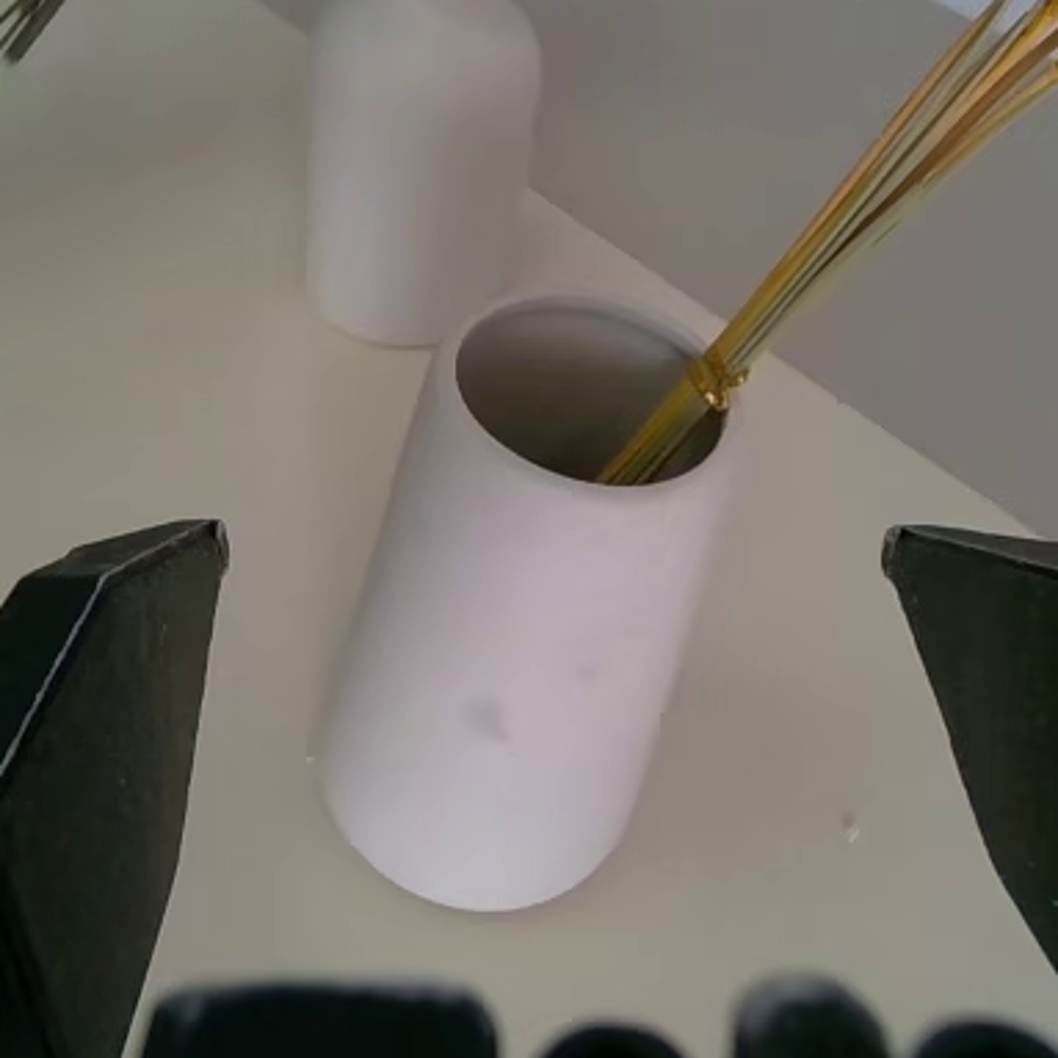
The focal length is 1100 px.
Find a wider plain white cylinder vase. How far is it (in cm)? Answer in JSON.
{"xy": [523, 620], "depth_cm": 19.5}
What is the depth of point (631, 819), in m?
0.264
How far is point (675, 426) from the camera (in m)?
0.202
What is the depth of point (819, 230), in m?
0.179
